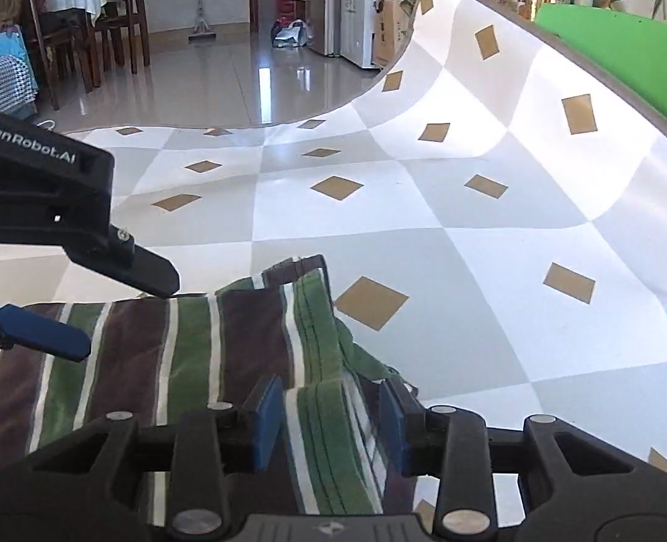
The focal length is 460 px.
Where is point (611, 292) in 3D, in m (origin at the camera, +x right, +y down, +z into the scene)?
(0.247, 0.018, 0.354)

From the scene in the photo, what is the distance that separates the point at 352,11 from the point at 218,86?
908 millimetres

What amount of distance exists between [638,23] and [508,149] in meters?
0.252

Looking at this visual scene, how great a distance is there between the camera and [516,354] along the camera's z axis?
0.297 meters

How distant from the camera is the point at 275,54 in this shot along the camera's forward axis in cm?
314.2

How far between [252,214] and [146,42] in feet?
10.008

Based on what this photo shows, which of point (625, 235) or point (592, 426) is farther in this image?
point (625, 235)

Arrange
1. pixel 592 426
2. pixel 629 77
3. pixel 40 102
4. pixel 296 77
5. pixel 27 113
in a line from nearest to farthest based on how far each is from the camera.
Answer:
pixel 592 426 < pixel 629 77 < pixel 27 113 < pixel 40 102 < pixel 296 77

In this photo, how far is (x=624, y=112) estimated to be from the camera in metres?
0.403

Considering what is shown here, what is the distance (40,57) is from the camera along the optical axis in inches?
71.65

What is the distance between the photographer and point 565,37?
46.9 centimetres

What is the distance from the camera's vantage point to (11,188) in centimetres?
12.9

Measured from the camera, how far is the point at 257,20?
431.8cm

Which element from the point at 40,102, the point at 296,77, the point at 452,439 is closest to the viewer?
the point at 452,439

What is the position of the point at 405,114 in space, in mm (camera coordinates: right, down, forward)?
(122, -266, 742)

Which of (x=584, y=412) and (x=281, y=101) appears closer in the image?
(x=584, y=412)

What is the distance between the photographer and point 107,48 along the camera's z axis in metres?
2.588

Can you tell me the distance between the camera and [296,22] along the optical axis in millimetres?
3319

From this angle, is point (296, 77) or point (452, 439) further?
point (296, 77)

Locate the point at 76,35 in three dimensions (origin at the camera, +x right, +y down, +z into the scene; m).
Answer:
(-1.467, -1.361, 2.074)

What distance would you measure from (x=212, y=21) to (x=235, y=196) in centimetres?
468.0

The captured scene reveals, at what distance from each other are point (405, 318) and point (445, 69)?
1.742 feet

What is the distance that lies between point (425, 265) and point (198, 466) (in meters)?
0.330
